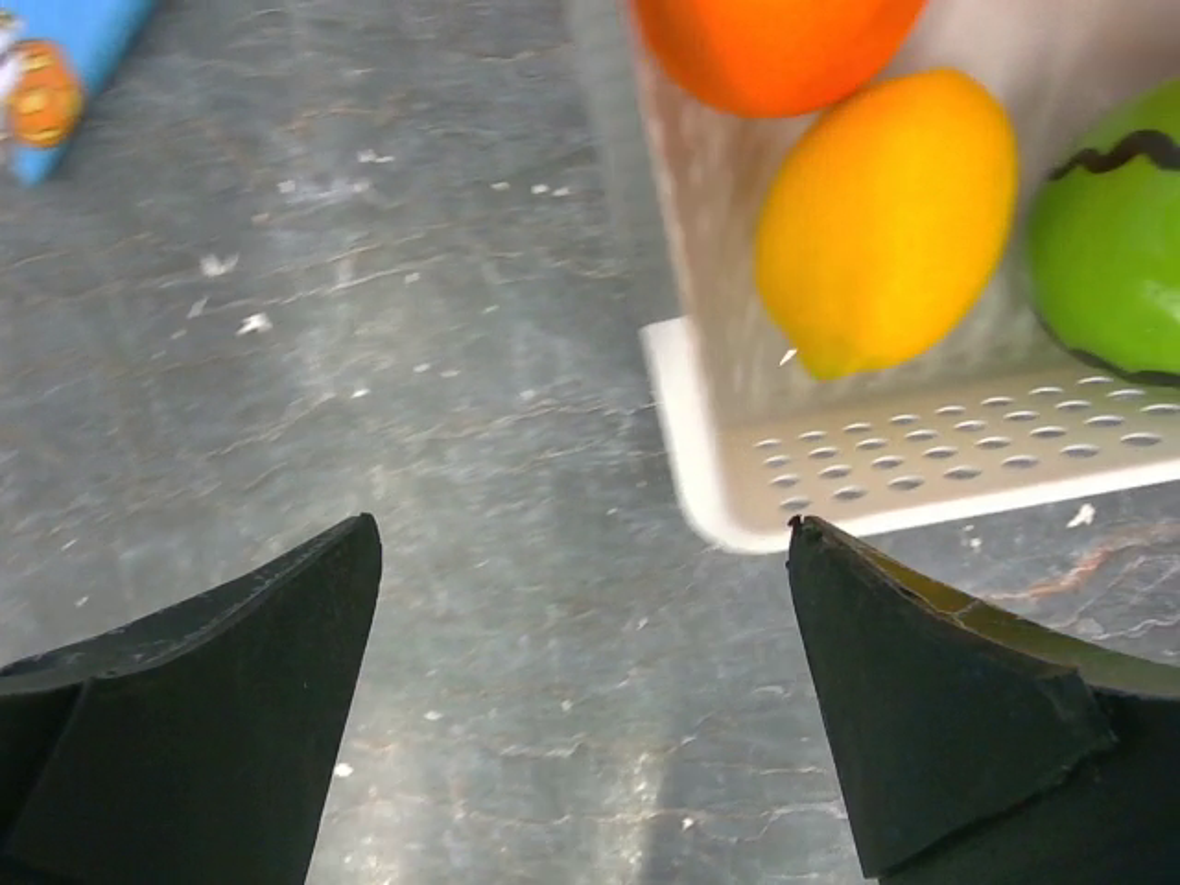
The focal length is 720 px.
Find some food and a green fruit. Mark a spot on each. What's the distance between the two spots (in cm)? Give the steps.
Food: at (887, 212), depth ≈ 17.8 cm
Green fruit: at (1103, 222), depth ≈ 17.7 cm
Gap in the image plane ≈ 5.3 cm
Depth gap = 17.8 − 17.7 = 0.1 cm
Distance = √(gap in the image plane² + depth gap²) = √(5.3² + 0.1²) = 5.3 cm
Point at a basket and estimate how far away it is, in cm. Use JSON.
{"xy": [989, 424], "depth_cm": 21.4}
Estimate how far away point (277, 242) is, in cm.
25.8
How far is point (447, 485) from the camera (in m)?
0.28
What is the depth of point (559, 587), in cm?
28.9
